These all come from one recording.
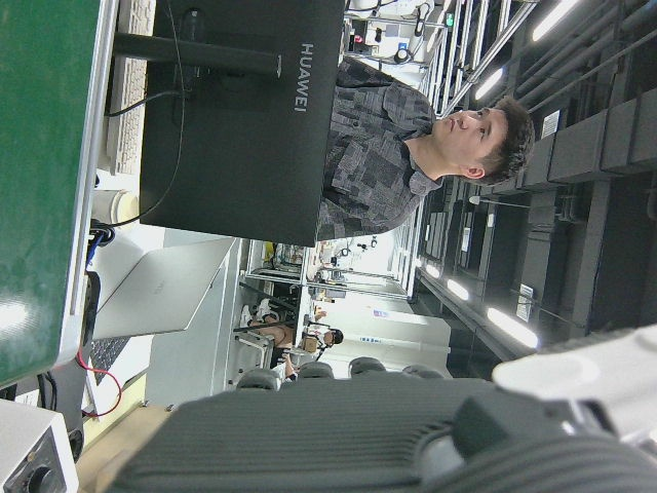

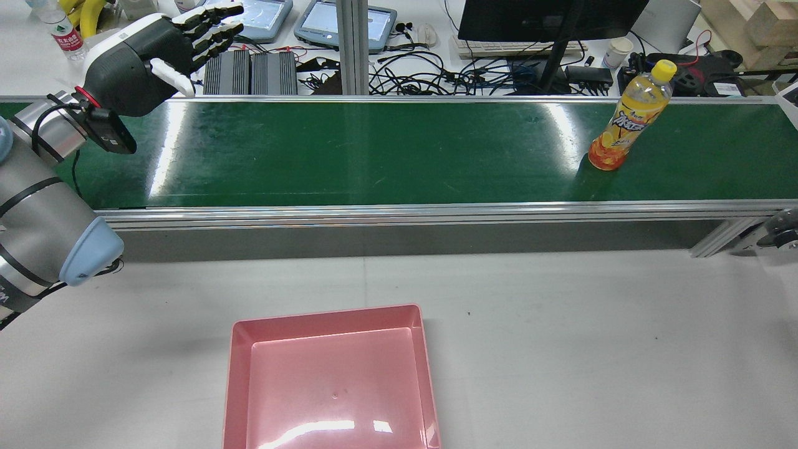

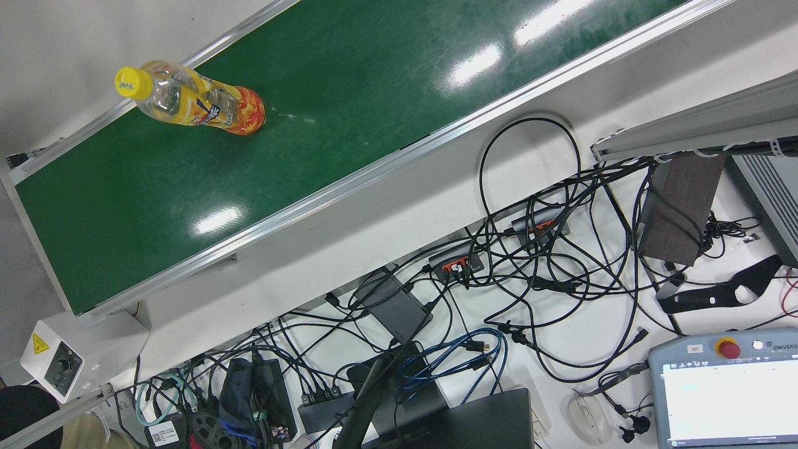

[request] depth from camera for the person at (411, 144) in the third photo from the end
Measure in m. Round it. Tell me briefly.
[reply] 1.08 metres or so.
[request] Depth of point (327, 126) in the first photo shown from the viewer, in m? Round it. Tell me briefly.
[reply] Estimated at 0.77 metres.
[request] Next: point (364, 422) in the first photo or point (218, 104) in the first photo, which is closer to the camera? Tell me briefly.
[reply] Point (364, 422) in the first photo, by the look of it.
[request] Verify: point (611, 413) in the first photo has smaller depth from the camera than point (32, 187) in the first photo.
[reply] yes
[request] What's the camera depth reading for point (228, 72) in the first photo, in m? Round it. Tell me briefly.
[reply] It's 0.75 metres away.
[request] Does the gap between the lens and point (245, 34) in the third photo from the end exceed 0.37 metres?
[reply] yes
